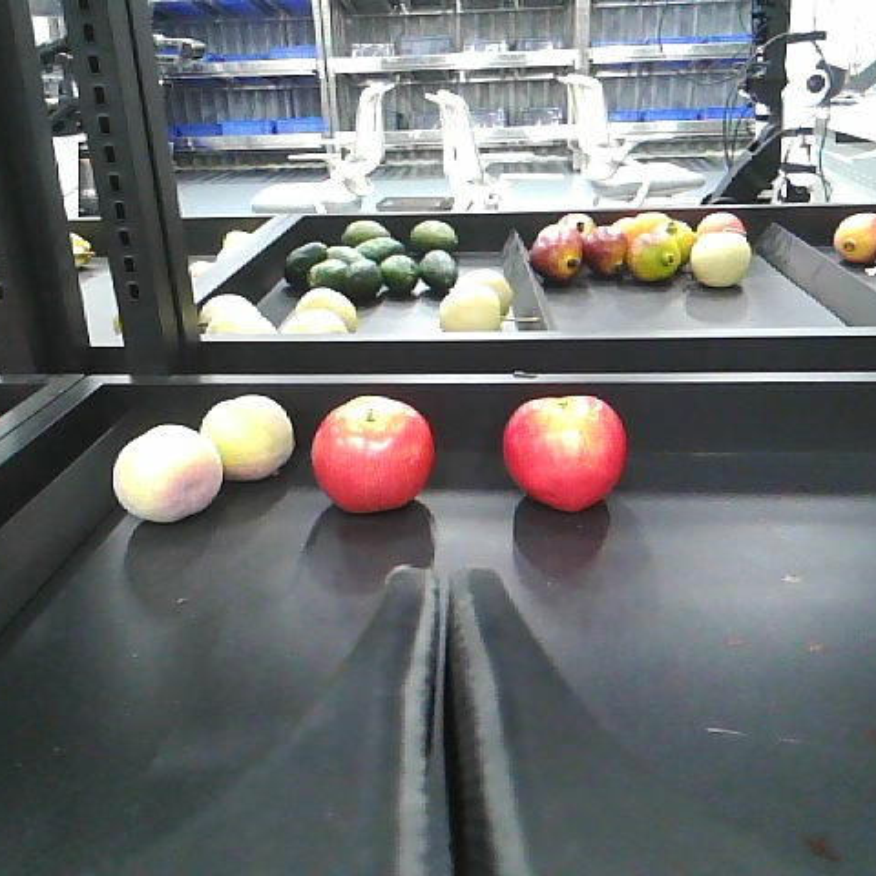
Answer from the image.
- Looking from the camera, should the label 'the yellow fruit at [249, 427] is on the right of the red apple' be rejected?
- yes
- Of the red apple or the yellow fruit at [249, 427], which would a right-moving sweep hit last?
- the red apple
